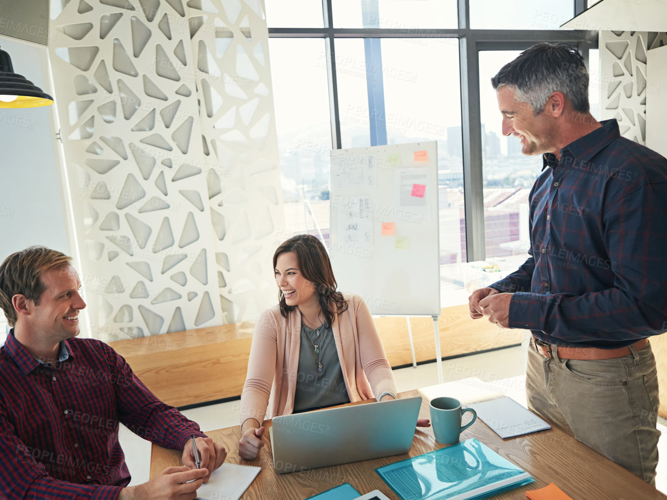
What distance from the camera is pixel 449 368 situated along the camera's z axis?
3.90m

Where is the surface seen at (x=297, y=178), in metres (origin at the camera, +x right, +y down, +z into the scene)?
(-0.31, -0.61, 4.19)

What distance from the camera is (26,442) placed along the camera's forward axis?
127 centimetres

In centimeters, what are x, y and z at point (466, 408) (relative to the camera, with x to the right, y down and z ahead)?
(34, 41, 127)

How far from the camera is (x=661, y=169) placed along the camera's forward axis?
1.23 meters

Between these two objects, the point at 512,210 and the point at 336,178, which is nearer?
the point at 336,178

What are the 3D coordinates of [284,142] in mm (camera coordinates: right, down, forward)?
(-416, -906, 4134)

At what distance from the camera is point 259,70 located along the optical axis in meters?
3.69

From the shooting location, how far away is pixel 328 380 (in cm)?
191

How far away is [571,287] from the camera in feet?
4.55

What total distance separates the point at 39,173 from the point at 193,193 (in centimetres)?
99

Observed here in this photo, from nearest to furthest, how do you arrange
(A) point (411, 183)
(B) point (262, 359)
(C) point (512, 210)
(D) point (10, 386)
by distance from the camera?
(D) point (10, 386)
(B) point (262, 359)
(A) point (411, 183)
(C) point (512, 210)

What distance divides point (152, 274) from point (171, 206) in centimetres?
53

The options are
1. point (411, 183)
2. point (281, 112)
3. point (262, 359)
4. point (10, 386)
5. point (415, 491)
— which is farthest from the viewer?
point (281, 112)

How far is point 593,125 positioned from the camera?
1416mm

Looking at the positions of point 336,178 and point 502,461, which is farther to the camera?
point 336,178

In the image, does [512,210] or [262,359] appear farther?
[512,210]

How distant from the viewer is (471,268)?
4.25 m

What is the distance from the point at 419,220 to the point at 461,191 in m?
1.70

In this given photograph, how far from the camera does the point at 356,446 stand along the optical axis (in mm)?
1180

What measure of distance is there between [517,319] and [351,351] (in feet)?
2.47

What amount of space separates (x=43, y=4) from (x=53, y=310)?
2.54m

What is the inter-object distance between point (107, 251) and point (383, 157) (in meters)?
2.08
